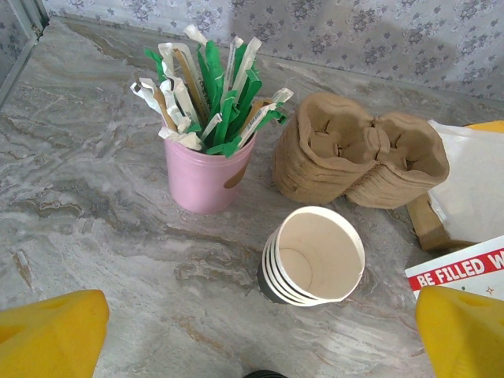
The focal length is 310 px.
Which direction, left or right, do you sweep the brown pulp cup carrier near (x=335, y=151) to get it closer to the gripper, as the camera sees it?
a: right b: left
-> b
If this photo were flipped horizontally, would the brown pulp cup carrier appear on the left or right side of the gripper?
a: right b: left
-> b
